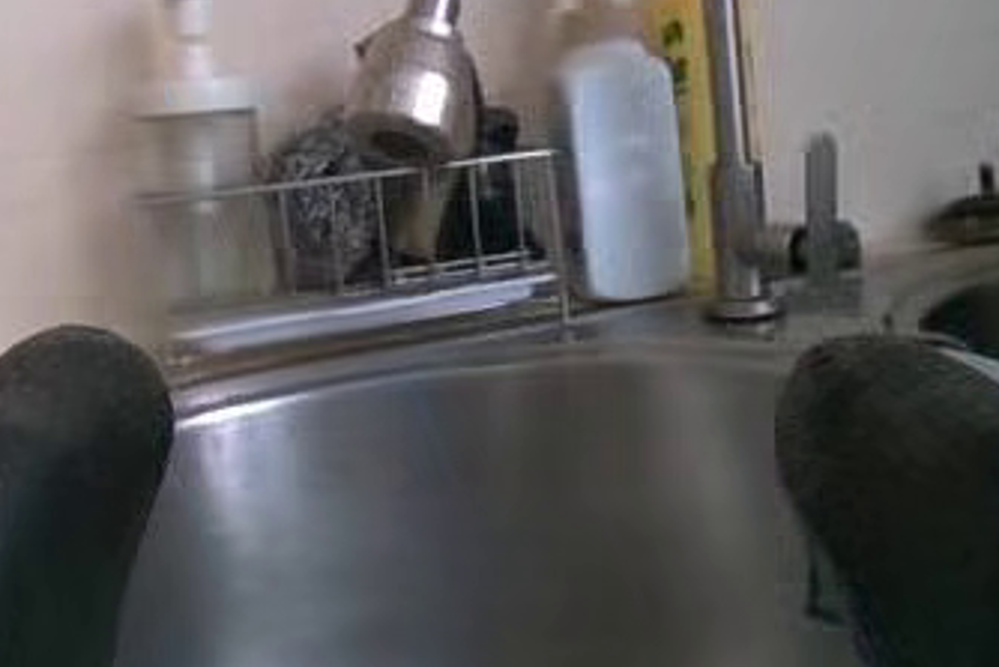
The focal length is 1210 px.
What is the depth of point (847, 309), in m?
0.56
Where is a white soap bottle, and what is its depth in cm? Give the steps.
Location: (614, 115)
Endpoints: (554, 122), (673, 109)
Apparent size = √((673 − 554)² + (122 − 109)²) = 120 px
Actual size ≈ 5.9 cm
Distance = focal length × actual size ÷ apparent size = 1210 × 5.9 ÷ 120 = 59.5 cm
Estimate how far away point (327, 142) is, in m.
0.56
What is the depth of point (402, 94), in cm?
37.6
